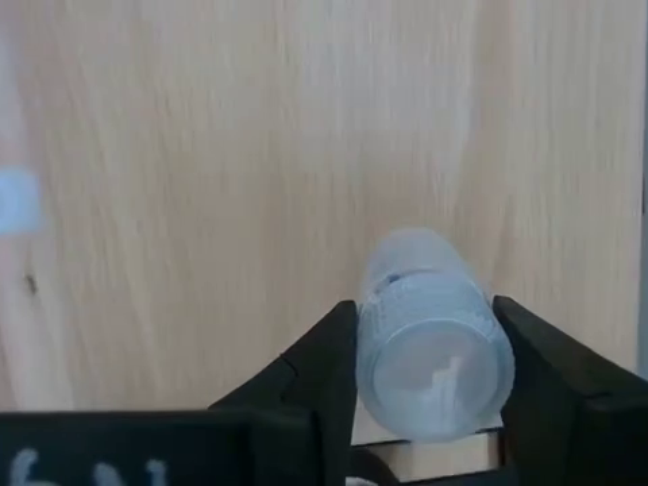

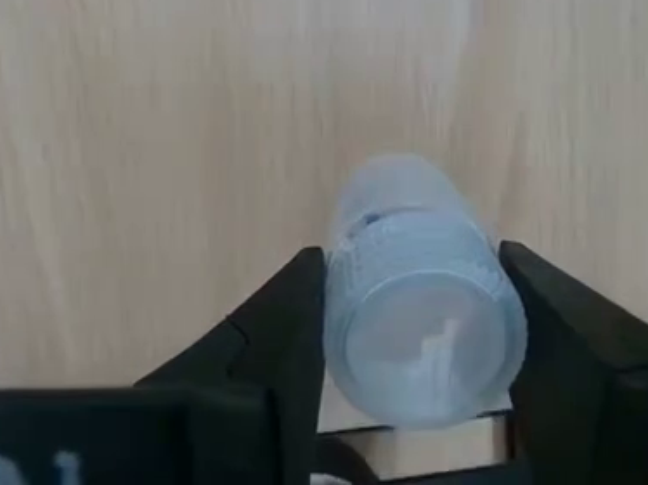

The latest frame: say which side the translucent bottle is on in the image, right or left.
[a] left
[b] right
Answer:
[b]
